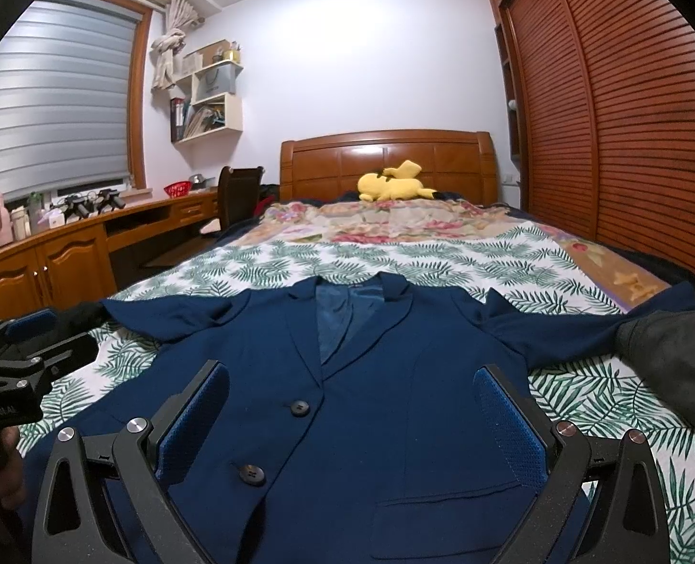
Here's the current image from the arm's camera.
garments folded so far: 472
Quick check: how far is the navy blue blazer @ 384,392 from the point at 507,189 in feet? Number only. 6.6
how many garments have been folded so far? 472 garments
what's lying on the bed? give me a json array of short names ["navy blazer", "yellow plush toy", "leaf-print cover", "floral cover"]
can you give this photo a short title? navy blazer laid out in a bedroom
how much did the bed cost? i can't tell what the bed cost from a photo.
